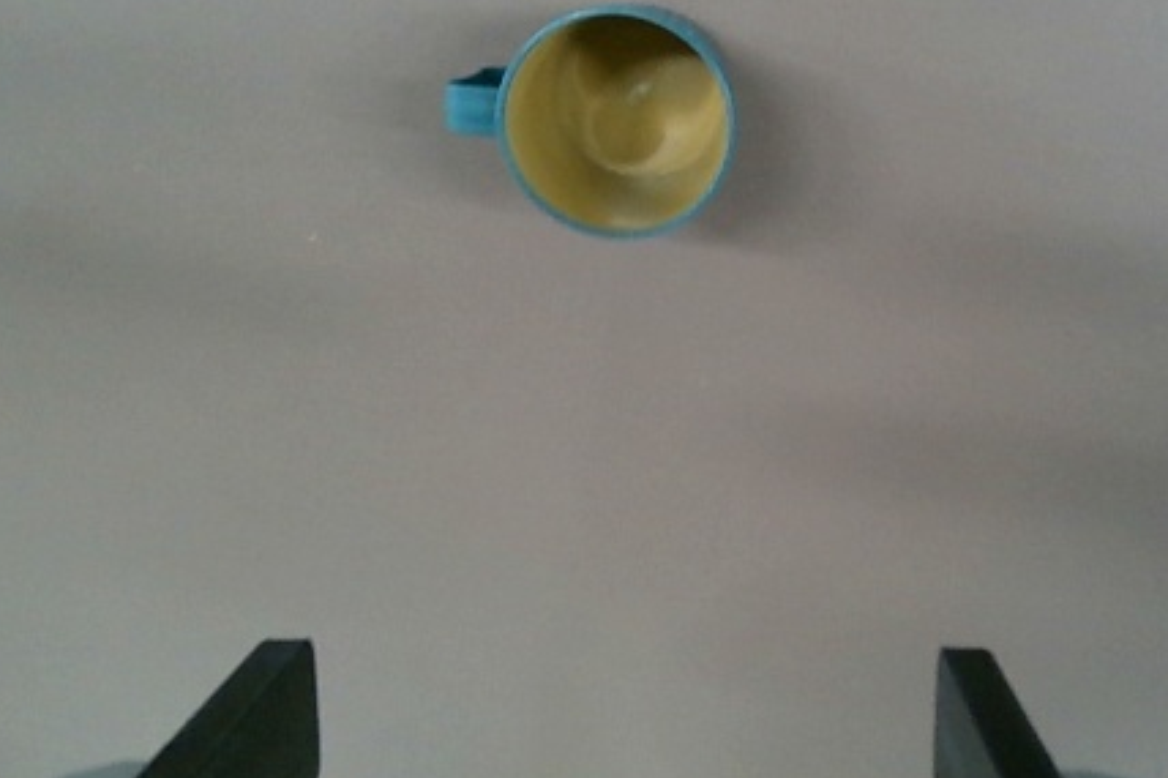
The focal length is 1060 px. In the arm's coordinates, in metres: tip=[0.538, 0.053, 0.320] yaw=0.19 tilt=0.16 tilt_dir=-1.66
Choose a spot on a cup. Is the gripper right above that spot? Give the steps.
Cup: pixel (609, 110)
Spot straight below the gripper: (706, 225)
Gap right in the picture ≈ -0.041 m
Gap up in the picture ≈ 0.053 m
Picture right, in the arm's axes = (cos(yaw), sin(yaw)) = (cos(0.19), sin(0.19)) = (0.982, 0.189)
Picture up, in the arm's axes = (-sin(yaw), cos(yaw)) = (-0.189, 0.982)
Move = gap right * picture right + gap up * picture up = -0.041 * (0.982, 0.189) + 0.053 * (-0.189, 0.982) = (-0.050, 0.044) m
Target = tip + move = (0.538, 0.053) + (-0.050, 0.044) = (0.488, 0.097) m
Distance to move = sqrt((-0.050)^2 + 0.044^2) = 0.067 m
Lined up (within 0.02 m)? 0.067 >= 0.02, so no
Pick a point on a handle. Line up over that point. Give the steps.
Handle: pixel (470, 96)
Spot straight below the gripper: (706, 225)
Gap right in the picture ≈ -0.081 m
Gap up in the picture ≈ 0.066 m
Picture right, in the arm's axes = (cos(yaw), sin(yaw)) = (cos(0.19), sin(0.19)) = (0.982, 0.189)
Picture up, in the arm's axes = (-sin(yaw), cos(yaw)) = (-0.189, 0.982)
Move = gap right * picture right + gap up * picture up = -0.081 * (0.982, 0.189) + 0.066 * (-0.189, 0.982) = (-0.092, 0.050) m
Target = tip + move = (0.538, 0.053) + (-0.092, 0.050) = (0.446, 0.103) m
Distance to move = sqrt((-0.092)^2 + 0.050^2) = 0.105 m
Already lined up (within 0.02 m)? 0.105 >= 0.02, so no
